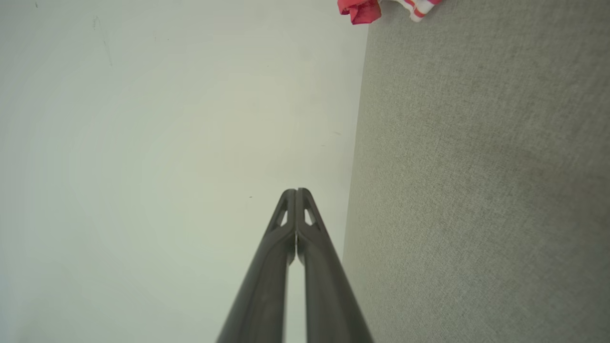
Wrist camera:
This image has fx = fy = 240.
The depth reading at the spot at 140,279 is sixty-seven centimetres.
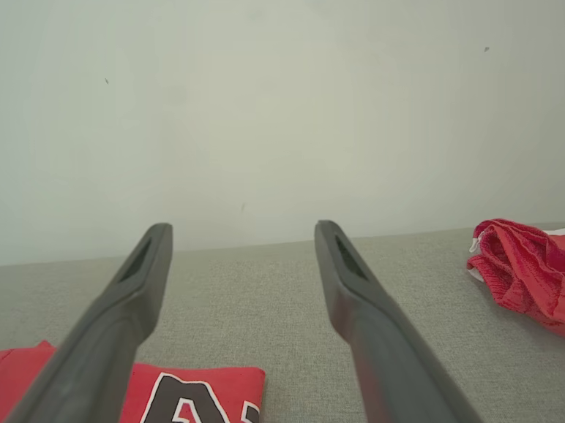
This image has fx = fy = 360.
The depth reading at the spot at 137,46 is fifty-five centimetres.
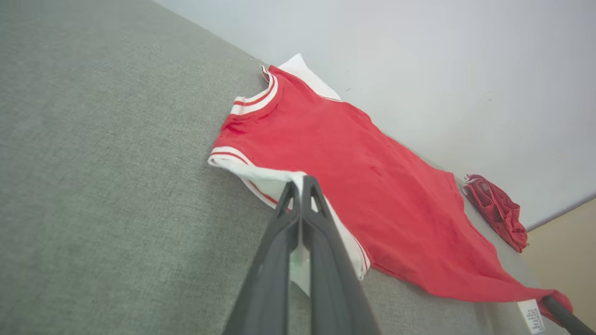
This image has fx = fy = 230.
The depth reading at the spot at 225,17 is fifty centimetres.
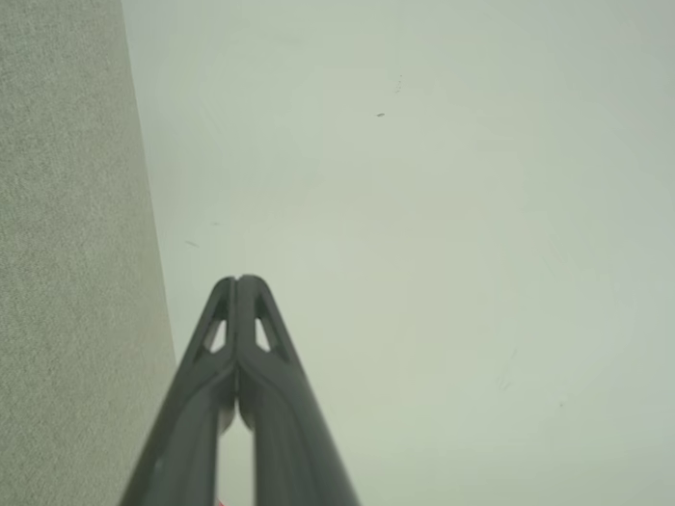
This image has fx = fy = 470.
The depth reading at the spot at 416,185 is fifty-five centimetres.
